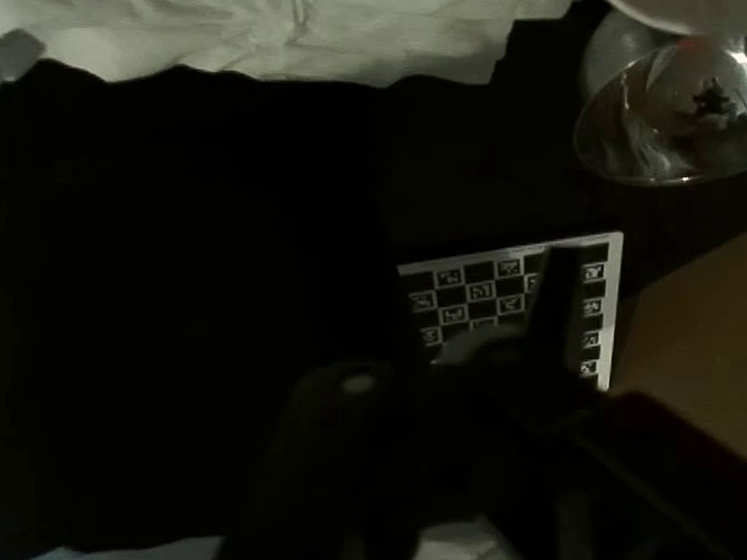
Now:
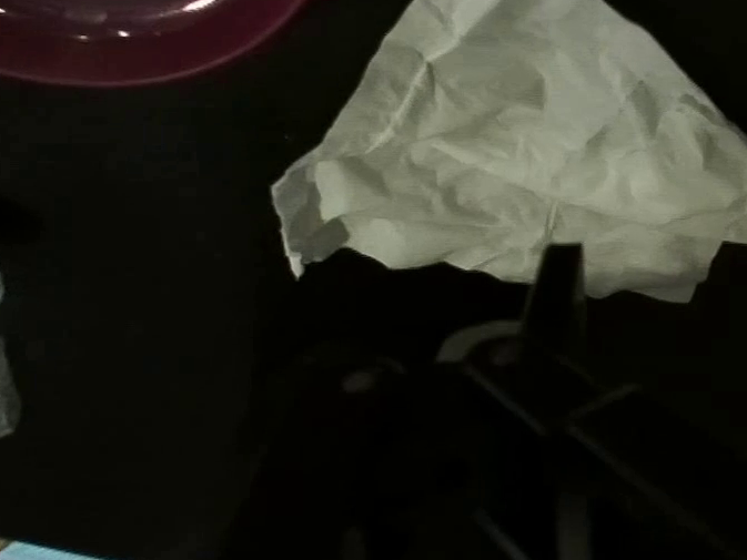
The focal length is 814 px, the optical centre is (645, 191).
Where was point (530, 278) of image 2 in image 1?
[298, 76]
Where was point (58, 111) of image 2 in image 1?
out of view
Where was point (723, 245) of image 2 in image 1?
[515, 22]
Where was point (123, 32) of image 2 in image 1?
out of view
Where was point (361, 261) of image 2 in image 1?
[71, 73]
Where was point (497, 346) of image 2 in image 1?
on the gripper
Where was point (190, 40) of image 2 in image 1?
out of view
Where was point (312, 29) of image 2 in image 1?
out of view
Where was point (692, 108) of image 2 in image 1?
out of view
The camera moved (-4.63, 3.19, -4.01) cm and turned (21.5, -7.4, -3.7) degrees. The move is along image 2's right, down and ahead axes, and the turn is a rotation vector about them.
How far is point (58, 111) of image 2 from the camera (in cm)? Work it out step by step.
In image 1: out of view, so can't triangulate
Depth ~ 30.7 cm
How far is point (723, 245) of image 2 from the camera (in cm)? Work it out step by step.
In image 1: (515, 22)
Lens distortion: small
With the camera's turn undone = (515, 22) rotated by (-21.5, 7.4, 3.7) degrees = (624, 327)
Disparity in x = 624 - 723 = -99 px
Pixels from centre = 624 - 645 = -21 px
Depth = (focal length * move right - pixels from centre * move ahead) / disparity = (814 * (-4.63) - (-21) * (-4.01)) / (-99) = (-3768.82 - 84.21) / (-99) = -3853.03 / (-99) = 38.9 cm
